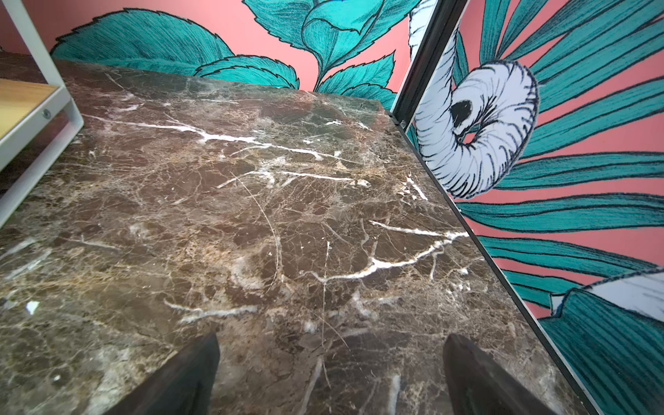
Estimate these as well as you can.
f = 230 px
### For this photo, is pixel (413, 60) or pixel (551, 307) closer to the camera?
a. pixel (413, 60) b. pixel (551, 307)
b

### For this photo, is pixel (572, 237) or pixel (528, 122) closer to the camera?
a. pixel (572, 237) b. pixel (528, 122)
a

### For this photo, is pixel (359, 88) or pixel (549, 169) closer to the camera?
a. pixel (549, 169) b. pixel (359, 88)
a

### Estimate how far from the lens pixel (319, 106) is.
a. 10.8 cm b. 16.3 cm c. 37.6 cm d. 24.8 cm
c

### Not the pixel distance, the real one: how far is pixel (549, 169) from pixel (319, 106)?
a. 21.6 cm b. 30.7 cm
b

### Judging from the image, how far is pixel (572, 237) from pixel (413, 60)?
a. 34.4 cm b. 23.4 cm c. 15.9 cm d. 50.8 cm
a

